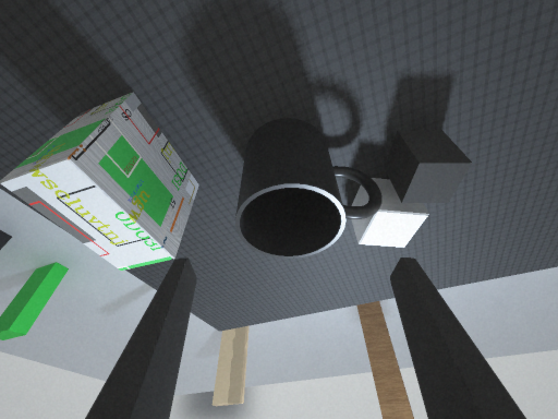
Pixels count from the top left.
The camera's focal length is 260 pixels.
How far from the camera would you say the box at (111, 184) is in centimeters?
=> roughly 16.3 cm
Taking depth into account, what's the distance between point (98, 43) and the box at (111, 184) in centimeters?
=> roughly 10.3 cm
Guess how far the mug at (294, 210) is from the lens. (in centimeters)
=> roughly 24.6 cm
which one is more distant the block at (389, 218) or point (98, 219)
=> the block at (389, 218)
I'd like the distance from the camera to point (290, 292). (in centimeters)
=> roughly 42.9 cm
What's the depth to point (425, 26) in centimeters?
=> roughly 17.6 cm
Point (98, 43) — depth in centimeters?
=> roughly 18.1 cm
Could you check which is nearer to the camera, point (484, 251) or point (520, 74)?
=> point (520, 74)
